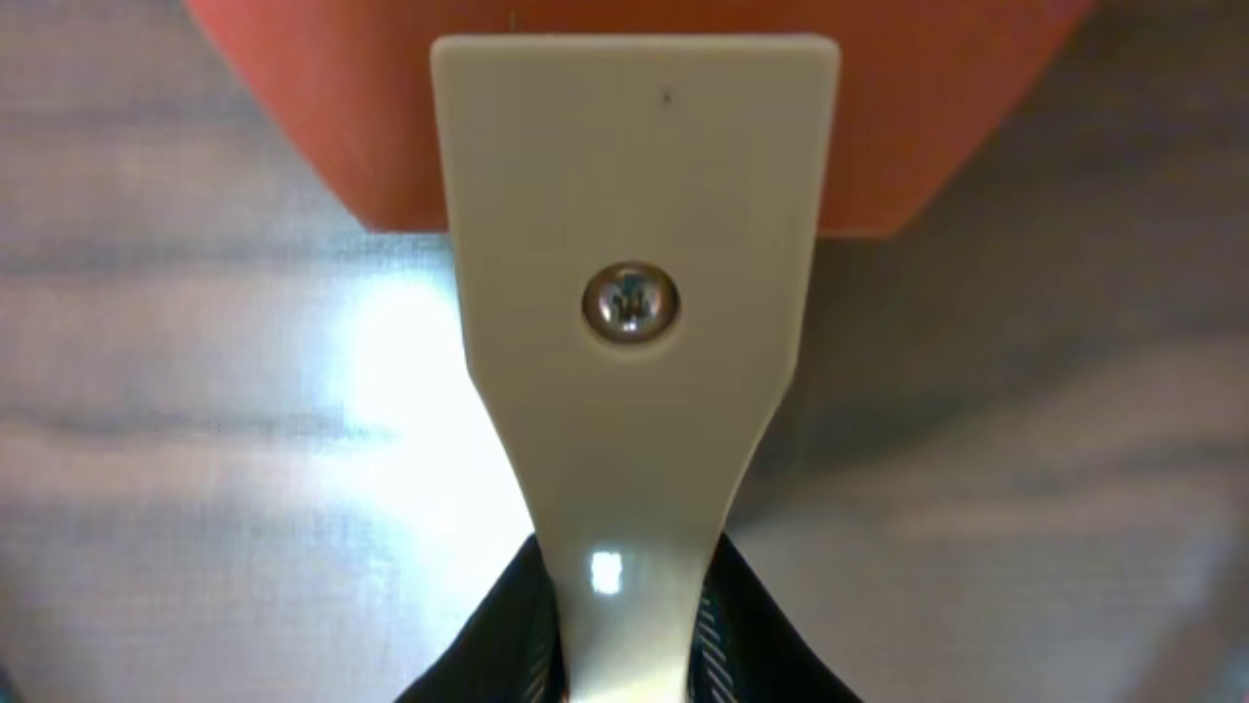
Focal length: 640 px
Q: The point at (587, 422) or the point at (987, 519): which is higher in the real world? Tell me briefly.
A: It's the point at (587, 422).
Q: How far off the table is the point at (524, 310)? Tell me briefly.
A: It's 0.021 meters up.
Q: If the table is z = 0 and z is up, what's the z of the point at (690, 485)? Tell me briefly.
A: Its height is 0.021 meters.
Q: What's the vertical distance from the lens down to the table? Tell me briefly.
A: It's 0.076 meters up.
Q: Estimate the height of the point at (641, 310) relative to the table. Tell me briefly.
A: Its height is 0.021 meters.
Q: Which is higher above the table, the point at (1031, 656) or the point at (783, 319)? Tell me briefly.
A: The point at (783, 319) is higher.
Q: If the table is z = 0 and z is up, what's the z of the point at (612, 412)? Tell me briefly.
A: Its height is 0.021 meters.
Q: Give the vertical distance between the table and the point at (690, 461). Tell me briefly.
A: Its height is 0.021 meters.
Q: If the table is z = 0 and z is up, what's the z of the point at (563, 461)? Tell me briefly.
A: It's 0.021 meters up.
